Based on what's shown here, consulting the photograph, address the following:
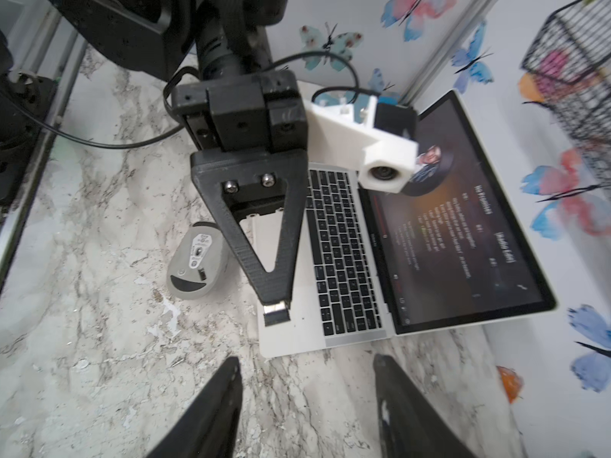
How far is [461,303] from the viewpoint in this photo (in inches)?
13.23

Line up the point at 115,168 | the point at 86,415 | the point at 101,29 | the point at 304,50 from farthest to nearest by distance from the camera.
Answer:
the point at 304,50 > the point at 115,168 > the point at 86,415 > the point at 101,29

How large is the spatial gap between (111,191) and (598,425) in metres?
0.735

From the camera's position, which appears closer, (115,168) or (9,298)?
(9,298)

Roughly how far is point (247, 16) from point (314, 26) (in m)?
0.534

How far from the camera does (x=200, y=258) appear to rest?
0.322 metres

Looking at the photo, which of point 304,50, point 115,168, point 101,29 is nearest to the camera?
point 101,29

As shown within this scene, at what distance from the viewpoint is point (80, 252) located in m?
0.317

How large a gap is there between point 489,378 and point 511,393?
4.2 centimetres

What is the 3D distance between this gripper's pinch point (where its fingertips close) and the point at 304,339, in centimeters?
27.6

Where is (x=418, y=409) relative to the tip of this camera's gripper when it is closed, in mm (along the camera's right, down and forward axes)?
(31, -5, -26)

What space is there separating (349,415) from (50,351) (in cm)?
35.9

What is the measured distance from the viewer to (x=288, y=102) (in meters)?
0.130

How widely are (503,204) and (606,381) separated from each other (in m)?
0.279

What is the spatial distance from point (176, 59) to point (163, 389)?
0.311 metres

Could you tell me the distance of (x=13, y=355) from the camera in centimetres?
26.2

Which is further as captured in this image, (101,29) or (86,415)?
(86,415)

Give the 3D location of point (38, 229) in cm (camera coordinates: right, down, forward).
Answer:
(-33.0, 0.0, 31.2)

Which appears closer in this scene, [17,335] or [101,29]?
[101,29]

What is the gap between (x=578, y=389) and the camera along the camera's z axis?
37.4 cm

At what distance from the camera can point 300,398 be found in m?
0.333

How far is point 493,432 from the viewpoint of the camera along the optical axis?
40.2 centimetres

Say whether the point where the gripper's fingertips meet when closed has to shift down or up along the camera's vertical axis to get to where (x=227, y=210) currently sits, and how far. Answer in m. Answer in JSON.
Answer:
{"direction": "up", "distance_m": 0.059}

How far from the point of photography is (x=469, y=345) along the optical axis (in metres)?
0.451

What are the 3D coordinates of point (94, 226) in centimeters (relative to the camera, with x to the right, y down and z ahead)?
(-27.9, -0.4, 33.4)

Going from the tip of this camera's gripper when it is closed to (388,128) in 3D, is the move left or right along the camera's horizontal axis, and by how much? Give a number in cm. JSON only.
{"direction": "right", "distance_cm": 5.4}

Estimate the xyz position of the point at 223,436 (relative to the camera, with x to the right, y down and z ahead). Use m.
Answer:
(-0.026, 0.061, 0.082)
